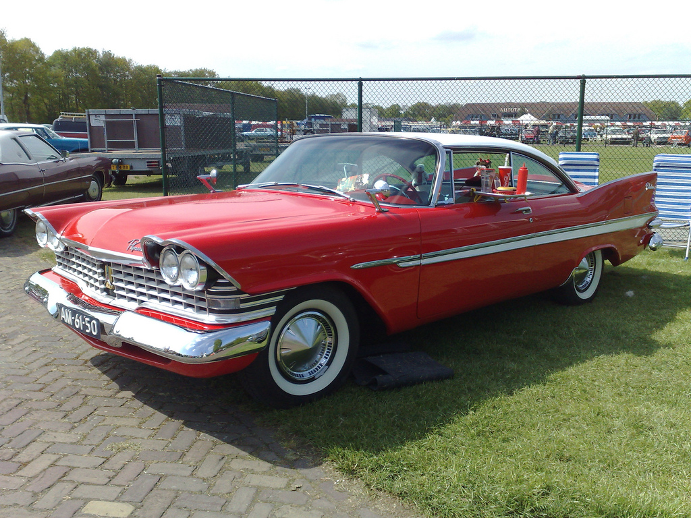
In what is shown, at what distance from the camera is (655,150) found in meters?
10.1

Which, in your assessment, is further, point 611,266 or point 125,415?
point 611,266

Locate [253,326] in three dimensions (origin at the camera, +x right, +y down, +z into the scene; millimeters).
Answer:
(-434, 316, 2680)

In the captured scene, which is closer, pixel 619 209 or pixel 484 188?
pixel 484 188

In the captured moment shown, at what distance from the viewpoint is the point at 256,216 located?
3.17 metres

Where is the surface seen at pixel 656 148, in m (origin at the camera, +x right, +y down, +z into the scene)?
(5.52, -1.95, 10.07)

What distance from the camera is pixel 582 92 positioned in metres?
7.39

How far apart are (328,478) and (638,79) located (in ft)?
22.2

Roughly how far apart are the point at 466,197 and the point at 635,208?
2.17 meters

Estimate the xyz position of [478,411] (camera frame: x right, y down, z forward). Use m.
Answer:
(0.71, 0.81, 3.01)

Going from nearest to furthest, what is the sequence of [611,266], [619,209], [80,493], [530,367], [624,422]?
[80,493] → [624,422] → [530,367] → [619,209] → [611,266]

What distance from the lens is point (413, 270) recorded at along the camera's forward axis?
3.37 m

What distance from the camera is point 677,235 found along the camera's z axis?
780cm

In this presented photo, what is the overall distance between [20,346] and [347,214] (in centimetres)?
254

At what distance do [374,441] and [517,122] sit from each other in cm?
673

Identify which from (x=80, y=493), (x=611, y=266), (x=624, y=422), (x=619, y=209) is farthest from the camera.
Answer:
(x=611, y=266)

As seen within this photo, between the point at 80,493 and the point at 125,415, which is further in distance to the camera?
the point at 125,415

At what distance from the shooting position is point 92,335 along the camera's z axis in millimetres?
3014

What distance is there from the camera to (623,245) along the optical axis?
5.07 meters

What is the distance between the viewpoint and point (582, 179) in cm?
748

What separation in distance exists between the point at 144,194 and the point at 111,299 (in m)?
9.62

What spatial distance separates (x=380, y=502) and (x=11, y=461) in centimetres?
168

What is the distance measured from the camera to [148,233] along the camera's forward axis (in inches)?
115
